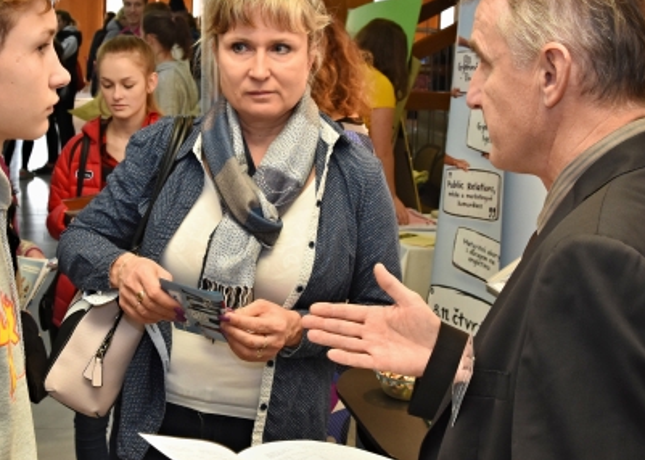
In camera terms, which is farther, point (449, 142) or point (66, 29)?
point (66, 29)

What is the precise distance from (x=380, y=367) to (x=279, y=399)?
0.47m

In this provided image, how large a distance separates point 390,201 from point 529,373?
1.04 m

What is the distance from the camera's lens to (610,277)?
983 millimetres

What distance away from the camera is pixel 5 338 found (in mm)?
1317

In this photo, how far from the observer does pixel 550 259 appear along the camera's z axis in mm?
1019

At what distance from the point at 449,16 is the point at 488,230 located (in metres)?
14.8

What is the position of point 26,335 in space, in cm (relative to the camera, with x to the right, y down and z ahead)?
(-55, 20, 189)

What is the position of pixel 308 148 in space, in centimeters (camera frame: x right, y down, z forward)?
(-3, -16, 198)

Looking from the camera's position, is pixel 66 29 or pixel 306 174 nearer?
pixel 306 174

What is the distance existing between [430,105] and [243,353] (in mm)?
4791

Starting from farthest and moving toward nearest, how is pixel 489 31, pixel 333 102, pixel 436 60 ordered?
pixel 436 60
pixel 333 102
pixel 489 31

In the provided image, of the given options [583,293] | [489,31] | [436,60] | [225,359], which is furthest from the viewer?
[436,60]

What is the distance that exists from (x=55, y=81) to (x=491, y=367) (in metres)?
0.75

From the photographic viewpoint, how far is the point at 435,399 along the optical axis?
147 centimetres

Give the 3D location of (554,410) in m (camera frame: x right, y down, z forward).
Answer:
(0.22, 0.17, 0.99)

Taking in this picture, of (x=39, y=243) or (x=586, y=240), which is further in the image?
(x=39, y=243)

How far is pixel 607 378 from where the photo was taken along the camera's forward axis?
0.97 metres

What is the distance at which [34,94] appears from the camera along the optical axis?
1.41m

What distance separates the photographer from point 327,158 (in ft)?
6.58

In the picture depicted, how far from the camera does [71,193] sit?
340 centimetres

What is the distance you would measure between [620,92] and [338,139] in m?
0.95

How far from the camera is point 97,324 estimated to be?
6.52 feet
